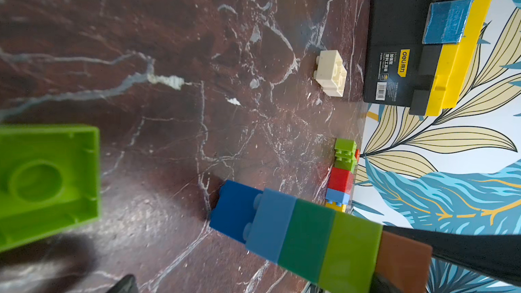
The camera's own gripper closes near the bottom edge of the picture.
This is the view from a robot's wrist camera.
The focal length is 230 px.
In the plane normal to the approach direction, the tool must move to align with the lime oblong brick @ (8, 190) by 6.9 centimeters left and 5.0 centimeters up.
